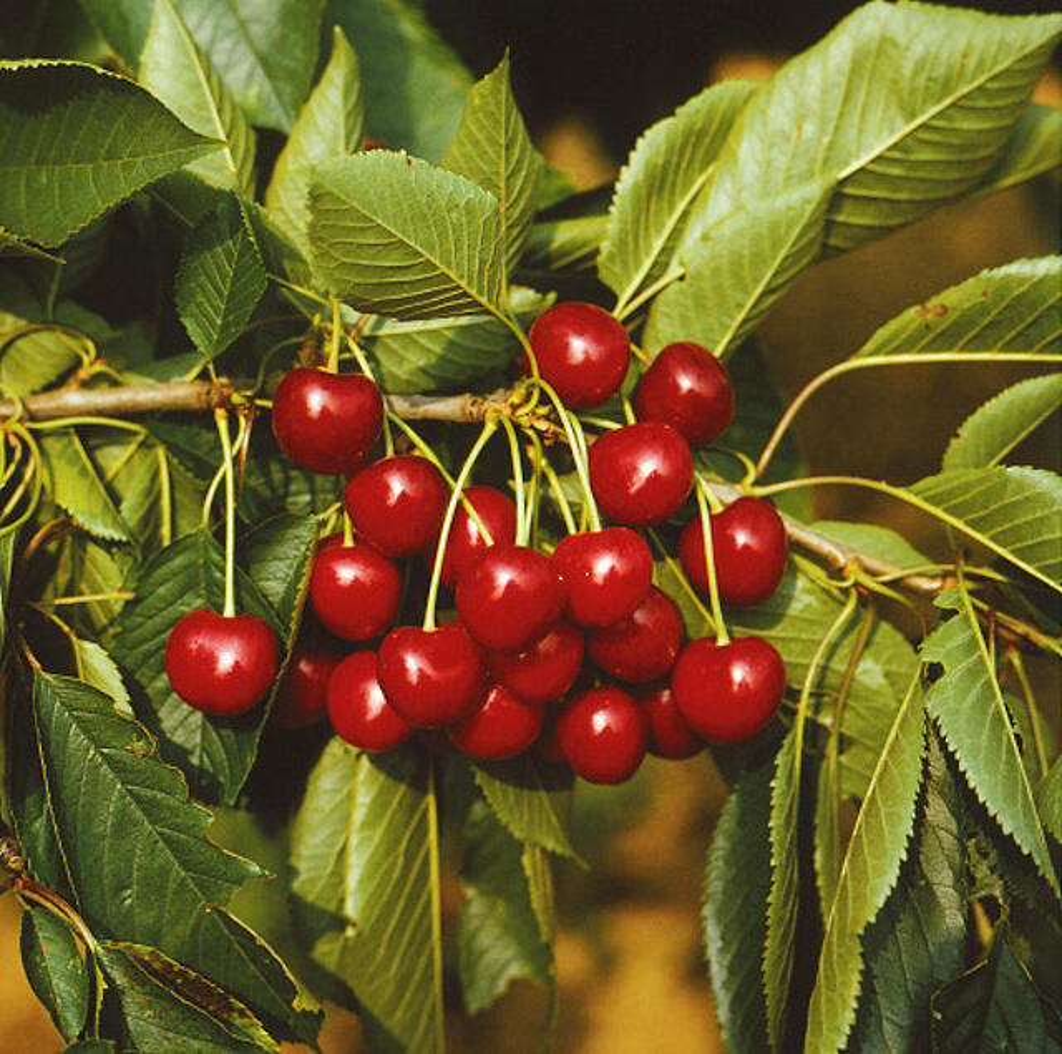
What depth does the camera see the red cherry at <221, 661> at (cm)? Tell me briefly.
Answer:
28.1 centimetres or so.
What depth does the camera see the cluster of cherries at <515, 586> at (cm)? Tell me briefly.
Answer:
26.9 centimetres or so.
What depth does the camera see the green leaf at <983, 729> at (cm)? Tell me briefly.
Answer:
28.7 centimetres or so.
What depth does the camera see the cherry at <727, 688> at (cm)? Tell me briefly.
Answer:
29.2 centimetres or so.
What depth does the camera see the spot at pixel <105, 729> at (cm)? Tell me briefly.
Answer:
28.7 centimetres or so.
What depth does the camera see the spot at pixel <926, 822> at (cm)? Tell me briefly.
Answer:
29.7 centimetres or so.
